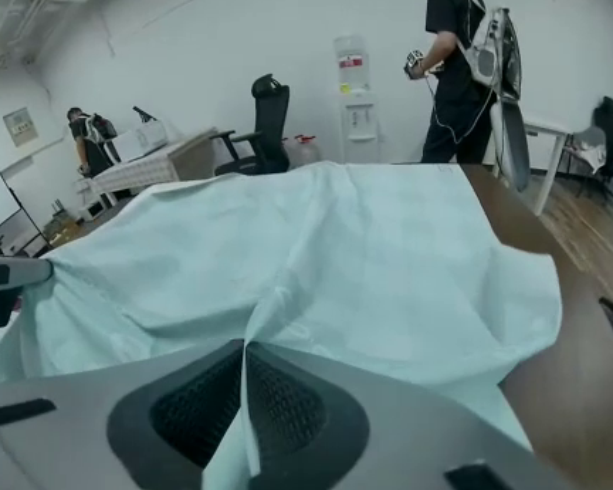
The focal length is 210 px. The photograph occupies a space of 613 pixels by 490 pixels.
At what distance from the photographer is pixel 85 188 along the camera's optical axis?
241.1 cm

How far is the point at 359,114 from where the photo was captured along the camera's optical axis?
171.6 centimetres

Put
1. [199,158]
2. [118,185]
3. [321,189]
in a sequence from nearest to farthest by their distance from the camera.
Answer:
[321,189]
[118,185]
[199,158]

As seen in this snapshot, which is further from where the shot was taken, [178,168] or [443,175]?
[178,168]

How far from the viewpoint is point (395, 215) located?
0.373 m

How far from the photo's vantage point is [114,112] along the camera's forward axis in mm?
1783

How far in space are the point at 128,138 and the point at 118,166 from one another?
34.5cm

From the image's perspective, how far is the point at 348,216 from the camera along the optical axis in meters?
0.383

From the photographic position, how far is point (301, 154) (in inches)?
72.80

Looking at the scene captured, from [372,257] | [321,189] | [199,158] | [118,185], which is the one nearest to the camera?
[372,257]

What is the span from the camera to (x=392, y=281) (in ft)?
0.910

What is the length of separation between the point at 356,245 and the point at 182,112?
2.566m

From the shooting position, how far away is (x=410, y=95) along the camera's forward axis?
174.9 centimetres

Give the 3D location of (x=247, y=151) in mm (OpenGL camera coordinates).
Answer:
(-603, 1024, -2148)

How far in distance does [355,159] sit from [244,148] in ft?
3.772

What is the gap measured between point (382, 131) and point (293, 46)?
3.742 feet

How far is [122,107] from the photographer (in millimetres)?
1755

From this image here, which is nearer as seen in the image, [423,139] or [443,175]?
[443,175]

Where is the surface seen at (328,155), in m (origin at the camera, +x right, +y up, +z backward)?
(0.253, 0.922, -2.185)

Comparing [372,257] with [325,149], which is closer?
[372,257]

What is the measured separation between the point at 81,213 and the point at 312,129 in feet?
12.146

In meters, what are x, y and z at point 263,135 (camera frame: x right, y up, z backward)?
(-0.261, 0.729, -1.314)

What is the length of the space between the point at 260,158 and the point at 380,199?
3.876 ft
